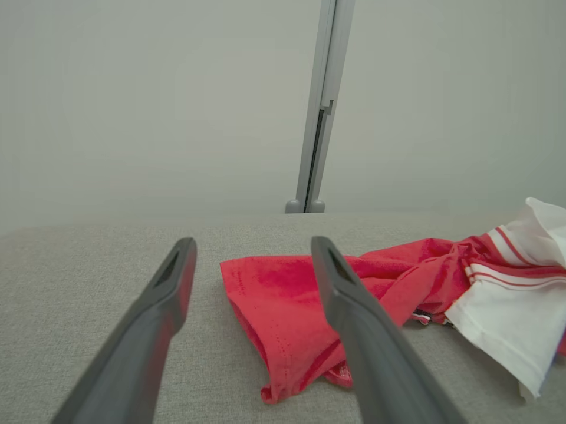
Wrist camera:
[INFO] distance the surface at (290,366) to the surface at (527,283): 225 mm
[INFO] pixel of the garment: (297,312)
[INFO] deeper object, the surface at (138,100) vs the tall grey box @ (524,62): not in frame
